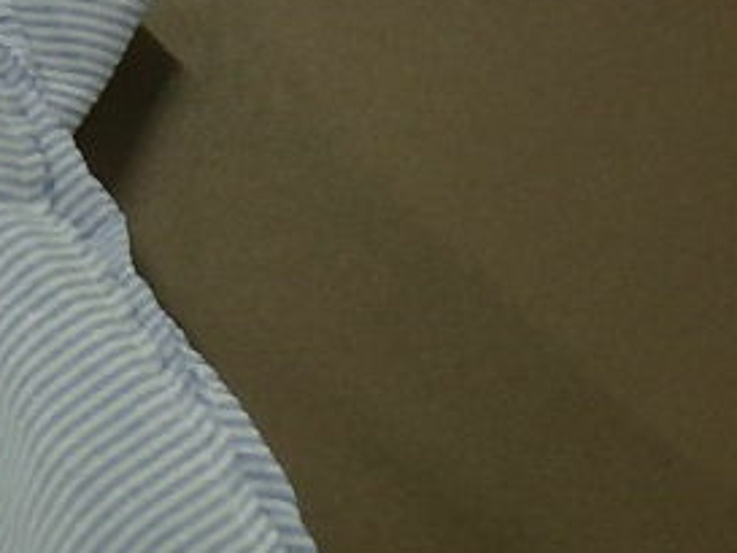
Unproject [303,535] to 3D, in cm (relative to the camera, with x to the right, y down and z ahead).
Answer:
(-1.0, 3.9, 18.4)

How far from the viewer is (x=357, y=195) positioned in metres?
0.222

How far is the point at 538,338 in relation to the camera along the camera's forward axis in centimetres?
21.3

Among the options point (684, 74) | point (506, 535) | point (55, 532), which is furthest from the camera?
point (684, 74)

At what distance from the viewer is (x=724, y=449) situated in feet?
0.677

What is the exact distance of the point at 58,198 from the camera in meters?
0.215

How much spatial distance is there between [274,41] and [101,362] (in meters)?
0.072

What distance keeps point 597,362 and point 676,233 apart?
1.01 inches

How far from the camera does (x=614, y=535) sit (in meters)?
0.203

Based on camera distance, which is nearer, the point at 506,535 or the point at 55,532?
the point at 55,532

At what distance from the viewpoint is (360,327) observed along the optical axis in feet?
0.707

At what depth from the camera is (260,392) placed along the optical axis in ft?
0.700

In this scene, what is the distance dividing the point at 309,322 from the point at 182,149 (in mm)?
40

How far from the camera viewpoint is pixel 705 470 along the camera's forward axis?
205 millimetres

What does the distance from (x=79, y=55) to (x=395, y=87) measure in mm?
58

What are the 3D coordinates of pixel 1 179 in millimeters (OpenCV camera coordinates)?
(-63, -17, 211)

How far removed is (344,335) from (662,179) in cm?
5.9

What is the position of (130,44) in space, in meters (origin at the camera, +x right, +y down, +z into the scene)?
(-0.044, -0.043, 0.234)

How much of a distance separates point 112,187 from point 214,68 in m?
0.029

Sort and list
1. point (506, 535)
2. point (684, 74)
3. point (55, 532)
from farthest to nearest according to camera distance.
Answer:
point (684, 74) → point (506, 535) → point (55, 532)

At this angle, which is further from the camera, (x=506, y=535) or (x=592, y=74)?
(x=592, y=74)

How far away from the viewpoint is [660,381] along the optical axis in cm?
21.0

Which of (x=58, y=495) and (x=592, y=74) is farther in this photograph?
(x=592, y=74)
